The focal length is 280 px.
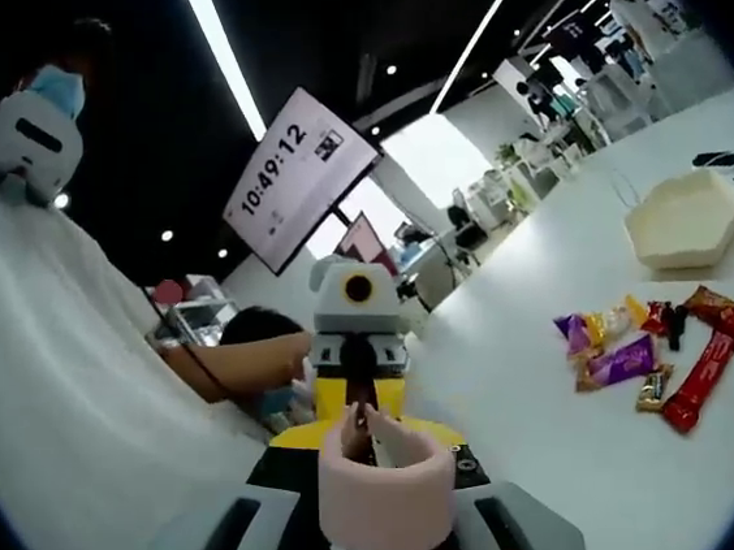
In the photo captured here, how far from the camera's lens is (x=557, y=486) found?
0.393 feet

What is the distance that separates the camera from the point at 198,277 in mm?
3332

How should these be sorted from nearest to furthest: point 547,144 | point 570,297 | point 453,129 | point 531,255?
point 570,297 → point 531,255 → point 547,144 → point 453,129

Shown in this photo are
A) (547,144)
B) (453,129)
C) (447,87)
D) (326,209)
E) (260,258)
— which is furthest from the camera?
(453,129)

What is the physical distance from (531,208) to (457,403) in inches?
159.56

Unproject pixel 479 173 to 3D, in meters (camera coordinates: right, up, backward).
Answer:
(2.082, 1.916, -4.580)

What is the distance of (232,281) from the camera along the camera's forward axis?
4.369 meters

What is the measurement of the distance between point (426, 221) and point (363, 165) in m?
4.152

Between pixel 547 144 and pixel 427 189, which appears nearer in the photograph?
pixel 547 144

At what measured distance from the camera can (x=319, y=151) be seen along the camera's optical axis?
0.754 m

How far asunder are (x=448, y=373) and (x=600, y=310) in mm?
251

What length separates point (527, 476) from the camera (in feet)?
0.493

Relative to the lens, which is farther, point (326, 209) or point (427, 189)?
point (427, 189)

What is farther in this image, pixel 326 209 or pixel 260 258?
pixel 260 258

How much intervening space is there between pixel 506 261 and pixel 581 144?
3671mm

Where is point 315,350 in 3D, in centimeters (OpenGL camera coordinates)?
(-4.1, -6.0, -21.2)

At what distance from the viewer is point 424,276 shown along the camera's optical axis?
250.6 cm

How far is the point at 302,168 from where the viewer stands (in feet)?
2.605

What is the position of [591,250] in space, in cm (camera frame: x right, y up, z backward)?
(37.3, 4.8, -34.5)

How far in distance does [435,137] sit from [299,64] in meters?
3.171

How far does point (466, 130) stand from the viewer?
4.621 meters

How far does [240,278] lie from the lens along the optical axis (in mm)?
4353

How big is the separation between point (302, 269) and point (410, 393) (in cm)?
398.8
